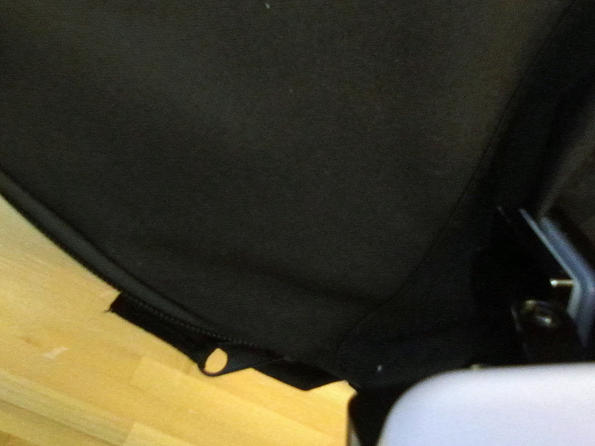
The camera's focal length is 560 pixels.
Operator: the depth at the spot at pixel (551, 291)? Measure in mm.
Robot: 118 millimeters
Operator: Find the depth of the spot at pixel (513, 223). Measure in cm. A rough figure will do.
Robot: 14 centimeters
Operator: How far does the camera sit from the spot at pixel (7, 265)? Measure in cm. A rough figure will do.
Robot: 36 centimeters
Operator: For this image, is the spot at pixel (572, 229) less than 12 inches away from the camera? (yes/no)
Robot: yes
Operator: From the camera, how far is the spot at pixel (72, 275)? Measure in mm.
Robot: 360 millimeters
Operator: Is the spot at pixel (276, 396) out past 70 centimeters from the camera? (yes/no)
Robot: no
